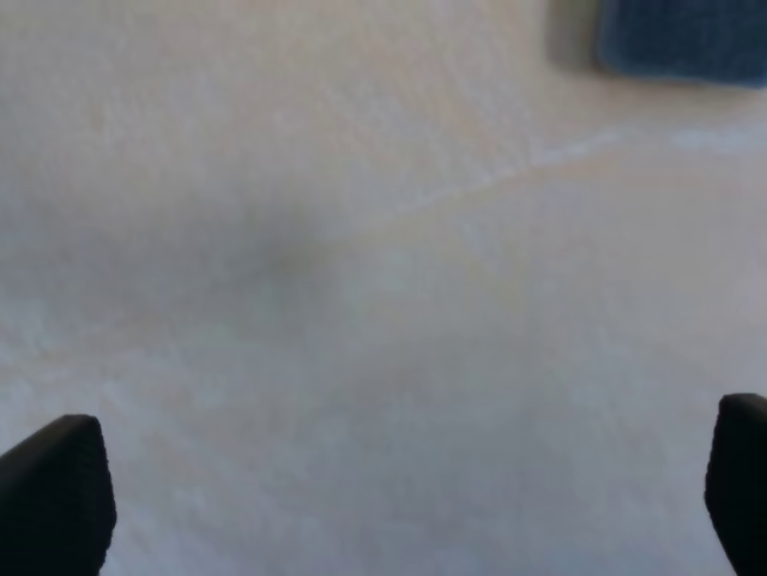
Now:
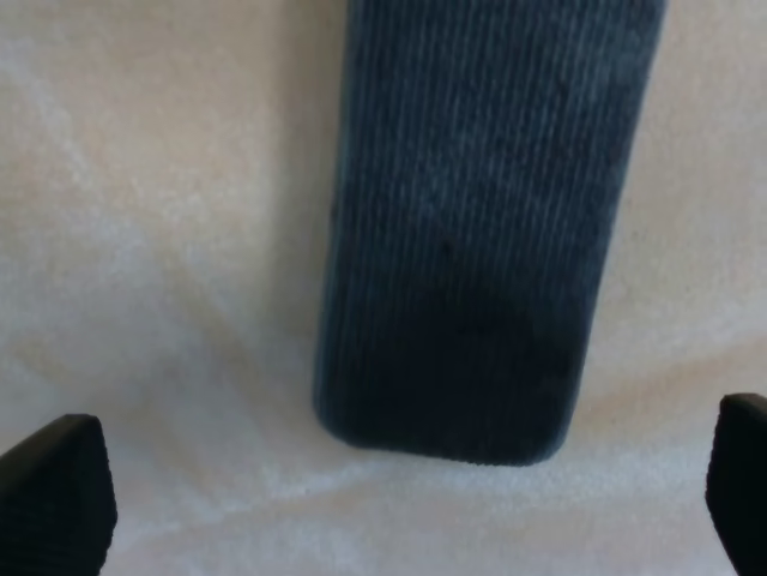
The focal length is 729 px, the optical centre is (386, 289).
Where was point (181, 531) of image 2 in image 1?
[475, 201]
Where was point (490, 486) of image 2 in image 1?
[728, 159]
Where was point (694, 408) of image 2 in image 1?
out of view
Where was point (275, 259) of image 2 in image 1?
out of view
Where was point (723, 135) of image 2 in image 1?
out of view
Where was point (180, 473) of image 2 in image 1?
[480, 151]
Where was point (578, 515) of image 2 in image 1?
out of view
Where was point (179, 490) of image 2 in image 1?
[478, 166]
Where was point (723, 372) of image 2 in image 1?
out of view
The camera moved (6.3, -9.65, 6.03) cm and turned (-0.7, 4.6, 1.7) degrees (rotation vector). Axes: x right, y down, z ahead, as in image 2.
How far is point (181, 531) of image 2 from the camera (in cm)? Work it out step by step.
Match in image 1: (475, 201)
Lens distortion: small
Without the rotation = (475, 201) rotated by (0.7, -4.6, -1.7) degrees = (413, 191)
Shift in y = 191 − 531 = -340 px
Pixels from centre = 191 − 289 = -98 px
Depth = (focal length × move down − pixels from centre × move ahead) / shift = (729 × (-9.65) − (-98) × 6.03) / (-340) = (-7034.85 − (-590.94)) / (-340) = -6443.91 / (-340) = 19.0 cm
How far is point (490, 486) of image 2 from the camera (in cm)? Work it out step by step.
Match in image 1: (728, 159)
Lens distortion: small
Without the rotation = (728, 159) rotated by (0.7, -4.6, -1.7) degrees = (656, 145)
Shift in y = 145 − 486 = -341 px
Pixels from centre = 145 − 289 = -144 px
Depth = (focal length × move down − pixels from centre × move ahead) / shift = (729 × (-9.65) − (-144) × 6.03) / (-341) = (-7034.85 − (-868.32)) / (-341) = -6166.53 / (-341) = 18.1 cm
